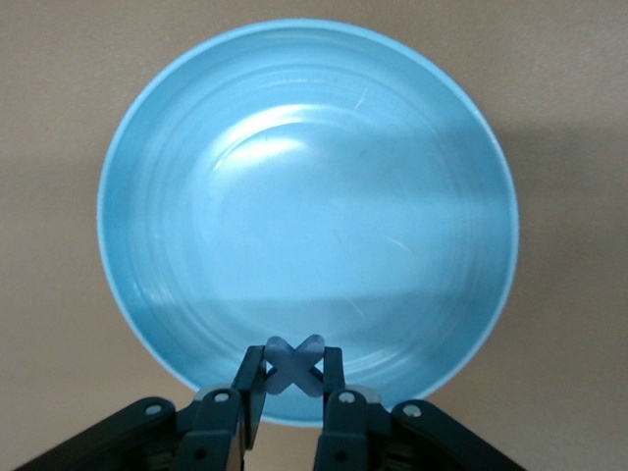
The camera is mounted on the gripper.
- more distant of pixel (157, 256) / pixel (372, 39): Pixel (157, 256).
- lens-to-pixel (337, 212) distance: 19.4 centimeters.
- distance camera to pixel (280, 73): 17.3 centimeters.
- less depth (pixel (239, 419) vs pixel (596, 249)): Pixel (239, 419).
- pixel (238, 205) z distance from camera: 19.8 centimeters.
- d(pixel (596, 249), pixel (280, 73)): 18.0 centimeters.
